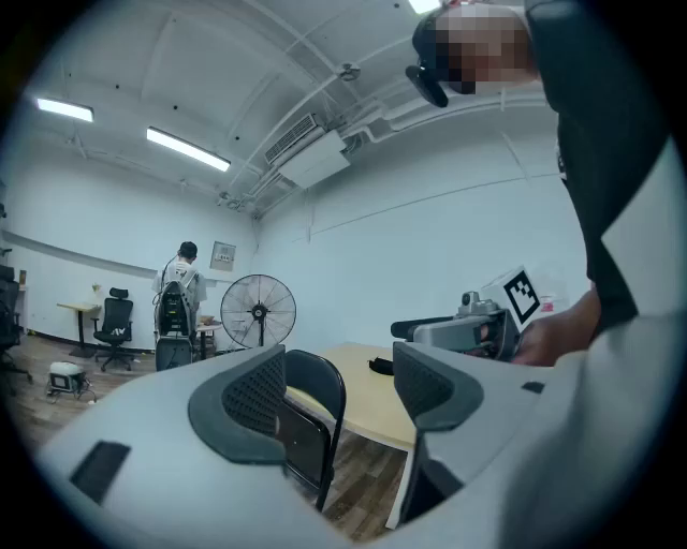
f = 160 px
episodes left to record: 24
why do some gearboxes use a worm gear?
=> A worm gear gives a large speed reduction in a compact space and often resists being driven backwards.
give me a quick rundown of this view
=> A wide fisheye view past two gripper jaws shows a white-walled room with people, tables, chairs and a big fan.
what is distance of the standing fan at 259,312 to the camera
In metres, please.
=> around 1.54 meters
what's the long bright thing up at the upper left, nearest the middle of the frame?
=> a ceiling light
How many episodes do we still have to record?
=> 24 episodes
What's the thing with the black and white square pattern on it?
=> It's a fiducial marker tag on a white plate.
